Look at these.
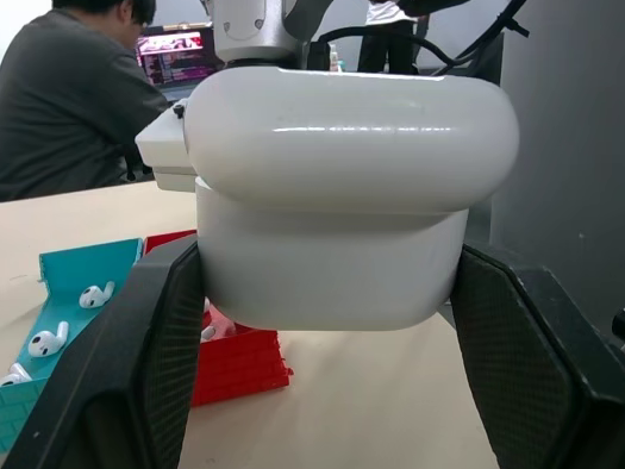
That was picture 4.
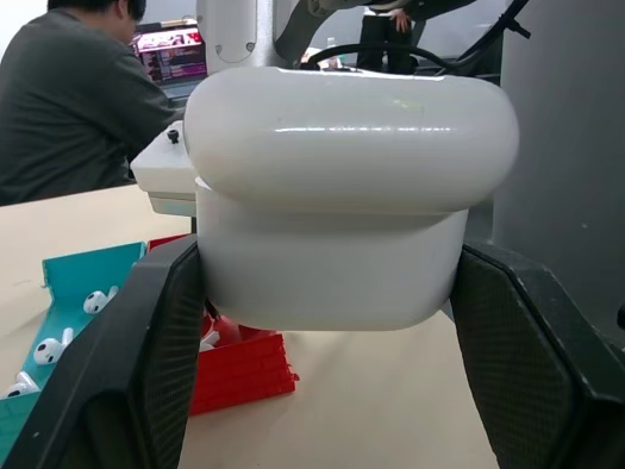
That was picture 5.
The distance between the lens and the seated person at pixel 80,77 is 34.3 in.
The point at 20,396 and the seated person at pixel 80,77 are 32.0 in apart.
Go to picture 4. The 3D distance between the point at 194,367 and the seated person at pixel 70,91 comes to 37.3 in.
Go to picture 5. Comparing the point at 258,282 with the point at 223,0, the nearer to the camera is the point at 258,282.
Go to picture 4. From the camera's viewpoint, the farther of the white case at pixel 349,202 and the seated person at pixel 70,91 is the seated person.
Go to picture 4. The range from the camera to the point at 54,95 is 34.0 in.
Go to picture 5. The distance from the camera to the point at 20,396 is 8.7 in.
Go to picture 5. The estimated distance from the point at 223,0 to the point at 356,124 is 9.7 in.
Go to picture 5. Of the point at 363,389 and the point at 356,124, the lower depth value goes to the point at 356,124.
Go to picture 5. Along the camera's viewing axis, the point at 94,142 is 36.0 in out.
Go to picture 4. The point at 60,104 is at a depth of 34.2 in.
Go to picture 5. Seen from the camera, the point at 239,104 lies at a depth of 2.8 in.
